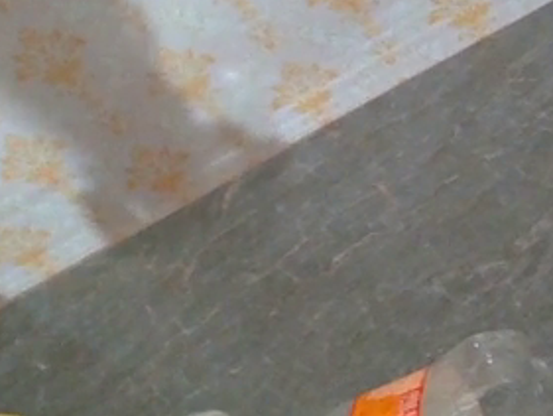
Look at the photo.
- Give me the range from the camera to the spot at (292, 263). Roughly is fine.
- Around 541 mm.
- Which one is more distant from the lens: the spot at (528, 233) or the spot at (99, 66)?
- That's the spot at (99, 66).
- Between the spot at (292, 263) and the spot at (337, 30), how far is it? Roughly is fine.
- 182 mm
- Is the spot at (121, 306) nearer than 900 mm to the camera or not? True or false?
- True
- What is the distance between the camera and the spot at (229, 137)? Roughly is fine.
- Its depth is about 643 mm.
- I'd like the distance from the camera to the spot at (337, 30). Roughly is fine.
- Roughly 584 mm.
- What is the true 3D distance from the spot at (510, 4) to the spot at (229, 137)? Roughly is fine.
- roughly 250 mm
